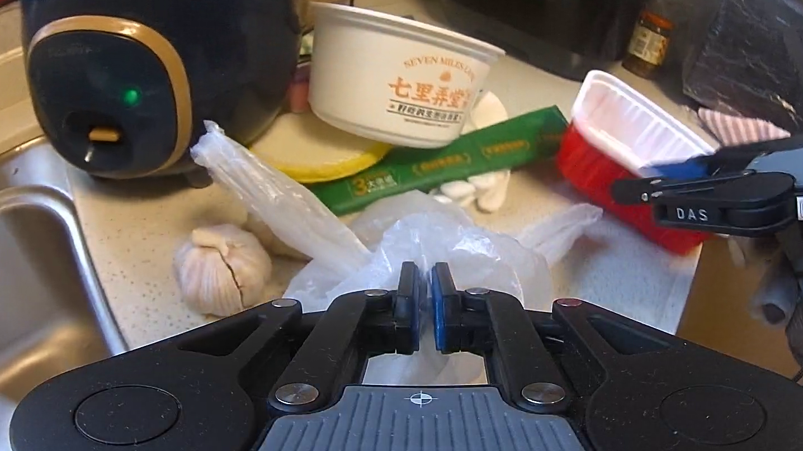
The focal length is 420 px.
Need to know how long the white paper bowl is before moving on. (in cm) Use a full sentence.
Along its longest axis, the white paper bowl measures 11.4 cm.
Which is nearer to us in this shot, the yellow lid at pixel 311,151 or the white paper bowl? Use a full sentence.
In the comparison between the yellow lid at pixel 311,151 and the white paper bowl, the closer to the camera is the white paper bowl.
